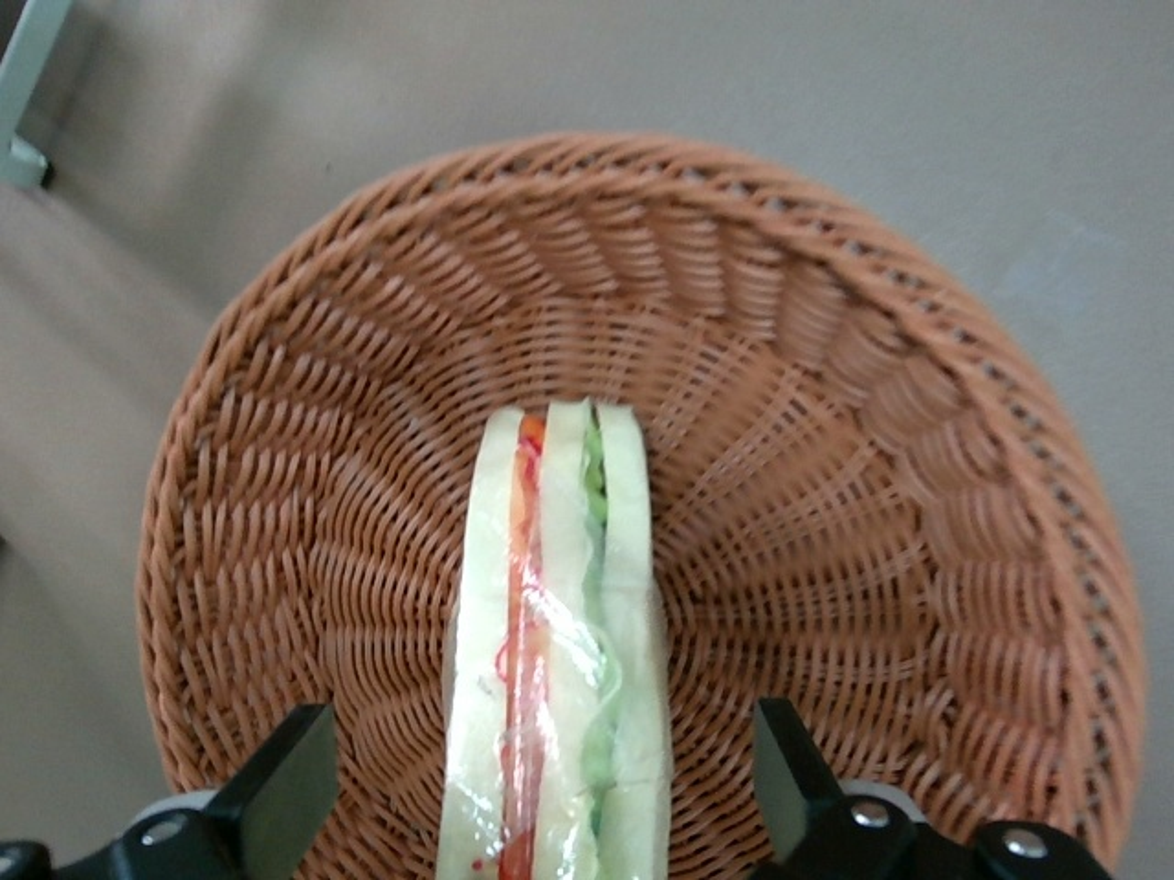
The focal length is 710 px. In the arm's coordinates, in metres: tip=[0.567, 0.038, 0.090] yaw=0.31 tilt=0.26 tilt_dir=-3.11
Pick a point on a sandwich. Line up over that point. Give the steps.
Sandwich: at (551, 662)
Spot straight below the gripper: (544, 672)
Offset right in the picture ≈ 0.000 m
Offset up in the picture ≈ 0.001 m
Picture right, in the arm's axes = (cos(yaw), sin(yaw)) = (cos(0.31), sin(0.31)) = (0.952, 0.305)
Picture up, in the arm's axes = (-sin(yaw), cos(yaw)) = (-0.305, 0.952)
Move = offset right × picture right + offset up × picture up = 0.000 × (0.952, 0.305) + 0.001 × (-0.305, 0.952) = (0.000, 0.001) m
New position = tip + move = (0.567, 0.038) + (0.000, 0.001) = (0.567, 0.039) m
Length of the move = √(0.000² + 0.001²) = 0.001 m
Lined up to begin with (within 0.02 m)? 0.001 < 0.02, so yes
